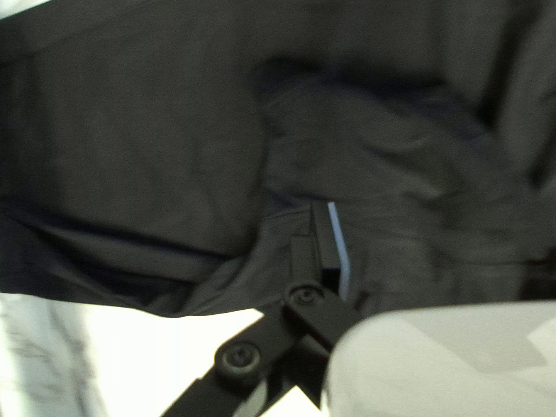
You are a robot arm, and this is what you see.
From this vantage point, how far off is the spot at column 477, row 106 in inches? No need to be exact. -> I'd estimate 11 inches.
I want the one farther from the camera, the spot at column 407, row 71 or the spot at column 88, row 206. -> My answer is the spot at column 88, row 206.
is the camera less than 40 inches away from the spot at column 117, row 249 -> Yep.
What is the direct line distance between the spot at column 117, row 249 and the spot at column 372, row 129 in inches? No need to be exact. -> About 11 inches, straight-line.
